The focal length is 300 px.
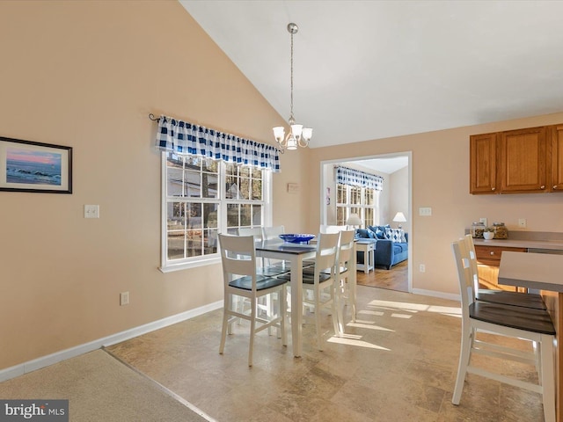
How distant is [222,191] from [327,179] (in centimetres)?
303

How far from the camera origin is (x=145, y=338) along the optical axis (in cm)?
293

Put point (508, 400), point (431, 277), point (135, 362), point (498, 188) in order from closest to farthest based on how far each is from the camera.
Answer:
point (508, 400) < point (135, 362) < point (498, 188) < point (431, 277)

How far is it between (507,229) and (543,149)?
3.25ft

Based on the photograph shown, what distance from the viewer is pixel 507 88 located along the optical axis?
11.2 ft

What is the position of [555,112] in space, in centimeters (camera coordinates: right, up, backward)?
(317, 115, -351)

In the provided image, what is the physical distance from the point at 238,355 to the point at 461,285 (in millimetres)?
1797

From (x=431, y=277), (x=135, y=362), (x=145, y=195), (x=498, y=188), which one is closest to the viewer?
(x=135, y=362)

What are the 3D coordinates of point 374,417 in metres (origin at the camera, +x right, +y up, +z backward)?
(0.55, -1.22, -1.80)

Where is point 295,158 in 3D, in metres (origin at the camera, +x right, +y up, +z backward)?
(0.23, 0.90, -5.21)

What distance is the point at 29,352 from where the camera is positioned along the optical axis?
2330 mm

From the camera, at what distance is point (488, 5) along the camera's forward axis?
8.77ft

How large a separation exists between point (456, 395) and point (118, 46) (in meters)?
3.87

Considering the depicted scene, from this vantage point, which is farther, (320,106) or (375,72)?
(320,106)

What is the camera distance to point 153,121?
3.12 meters

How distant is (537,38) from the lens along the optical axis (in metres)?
2.84

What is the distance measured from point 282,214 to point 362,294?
1716 millimetres

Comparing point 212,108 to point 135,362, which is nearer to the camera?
point 135,362

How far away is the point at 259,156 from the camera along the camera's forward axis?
4328 millimetres

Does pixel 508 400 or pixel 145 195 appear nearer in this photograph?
pixel 508 400

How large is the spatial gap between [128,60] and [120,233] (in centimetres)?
166

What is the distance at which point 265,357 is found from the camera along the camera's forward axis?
99.3 inches

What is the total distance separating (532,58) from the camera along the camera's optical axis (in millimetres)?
3041
